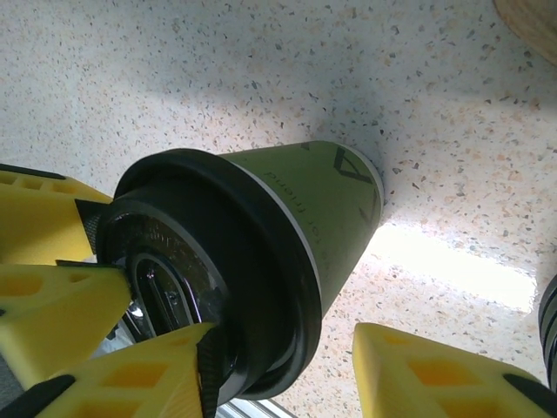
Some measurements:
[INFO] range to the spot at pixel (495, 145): 6 inches
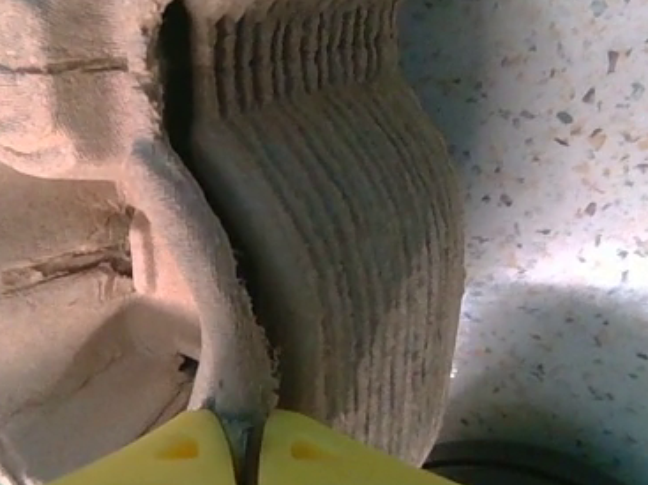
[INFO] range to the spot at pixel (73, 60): 3 inches
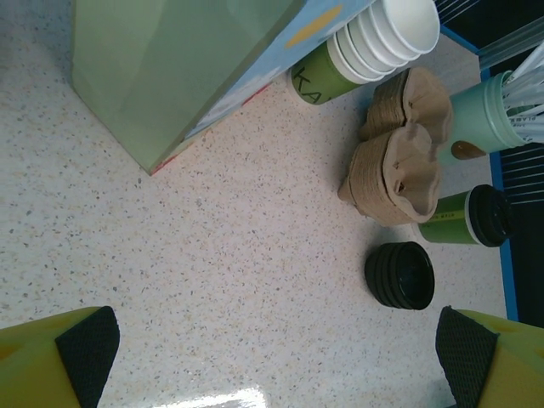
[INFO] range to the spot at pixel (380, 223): 17 inches
